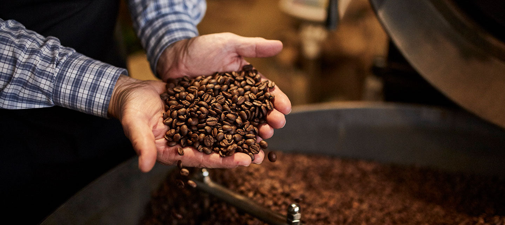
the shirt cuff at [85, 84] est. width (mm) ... 80
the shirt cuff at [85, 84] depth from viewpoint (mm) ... 439
